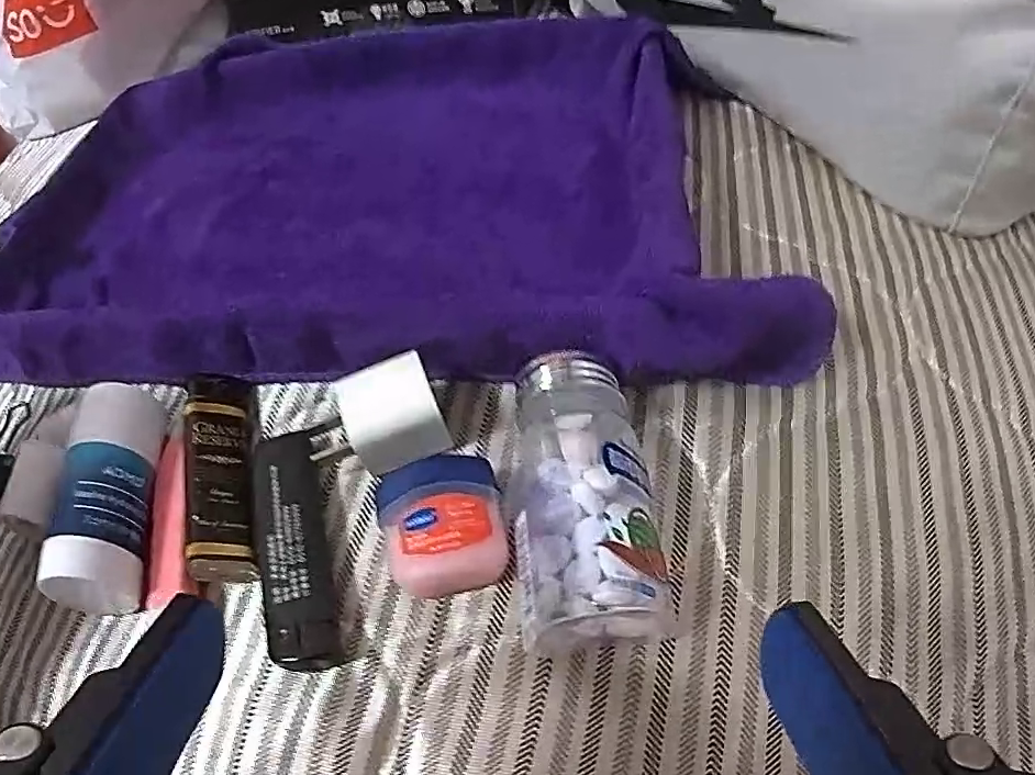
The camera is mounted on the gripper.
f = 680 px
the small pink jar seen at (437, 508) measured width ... 0.033 metres
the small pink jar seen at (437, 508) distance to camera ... 0.184 metres
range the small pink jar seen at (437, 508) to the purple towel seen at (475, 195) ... 0.153 metres
